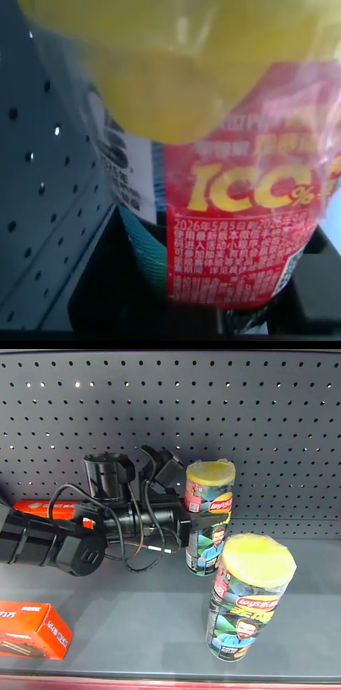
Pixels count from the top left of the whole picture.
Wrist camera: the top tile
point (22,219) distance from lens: 14.9cm.
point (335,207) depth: 30.0cm.
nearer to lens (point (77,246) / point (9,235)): Point (9,235).
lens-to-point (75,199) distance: 19.7cm.
